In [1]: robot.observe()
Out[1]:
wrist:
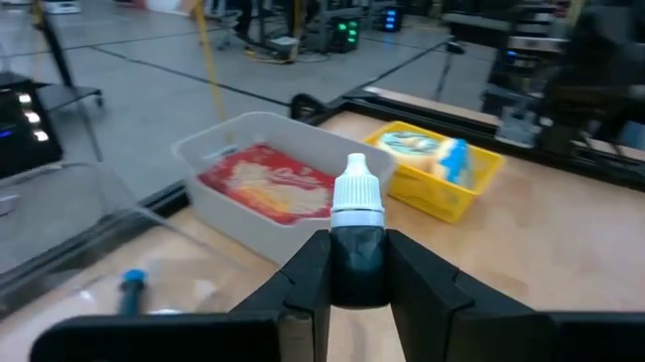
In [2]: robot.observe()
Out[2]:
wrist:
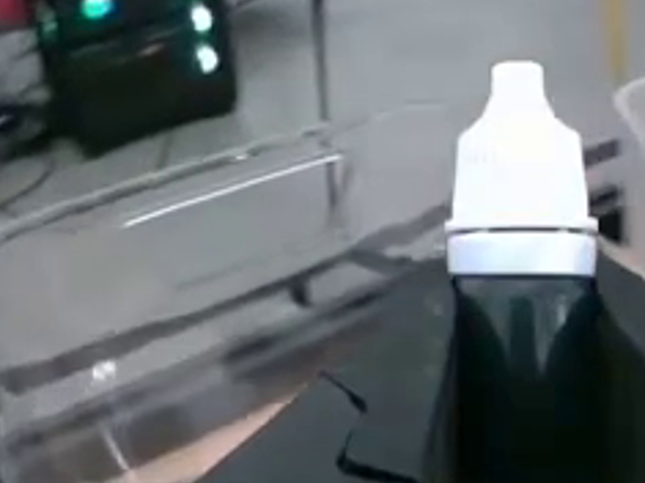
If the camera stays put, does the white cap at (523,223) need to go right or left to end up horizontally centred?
Left.
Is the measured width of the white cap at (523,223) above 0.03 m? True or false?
False.
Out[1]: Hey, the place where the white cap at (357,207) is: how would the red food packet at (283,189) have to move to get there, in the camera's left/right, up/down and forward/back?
Right by 0.052 m / down by 0.001 m / back by 0.238 m.
